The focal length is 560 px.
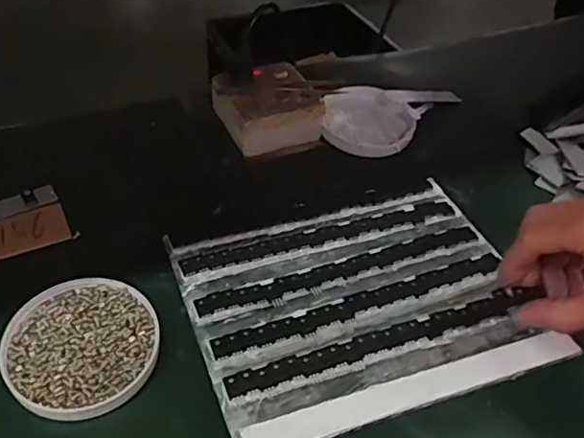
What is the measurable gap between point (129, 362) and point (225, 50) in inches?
44.74

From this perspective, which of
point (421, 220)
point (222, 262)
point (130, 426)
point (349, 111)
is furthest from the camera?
point (349, 111)

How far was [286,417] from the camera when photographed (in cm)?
34.2

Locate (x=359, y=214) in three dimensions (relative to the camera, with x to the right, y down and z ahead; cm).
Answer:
(5.6, -0.4, 47.1)

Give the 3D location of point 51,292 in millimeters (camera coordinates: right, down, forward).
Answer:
(-171, 52, 387)

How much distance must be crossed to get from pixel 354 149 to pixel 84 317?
0.291 metres

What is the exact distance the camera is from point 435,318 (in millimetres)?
400

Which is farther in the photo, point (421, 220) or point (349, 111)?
point (349, 111)

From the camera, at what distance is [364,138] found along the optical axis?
549 millimetres

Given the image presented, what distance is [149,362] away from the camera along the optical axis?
0.361m

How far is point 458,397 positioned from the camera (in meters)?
0.367

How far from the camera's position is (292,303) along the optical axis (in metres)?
0.399

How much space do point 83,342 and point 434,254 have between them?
26.8 centimetres

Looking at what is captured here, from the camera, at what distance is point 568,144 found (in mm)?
572

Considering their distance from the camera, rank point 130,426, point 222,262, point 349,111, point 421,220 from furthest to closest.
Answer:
point 349,111 > point 421,220 > point 222,262 > point 130,426

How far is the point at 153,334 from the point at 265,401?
0.284 ft

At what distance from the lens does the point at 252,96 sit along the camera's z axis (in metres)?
0.529

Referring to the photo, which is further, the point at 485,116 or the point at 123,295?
the point at 485,116

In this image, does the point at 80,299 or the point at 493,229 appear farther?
the point at 493,229

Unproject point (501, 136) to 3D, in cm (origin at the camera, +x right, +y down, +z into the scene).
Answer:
(21.6, -8.5, 58.5)

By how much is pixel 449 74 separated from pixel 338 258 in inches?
12.76

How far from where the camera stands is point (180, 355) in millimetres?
371

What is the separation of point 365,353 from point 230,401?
94 millimetres
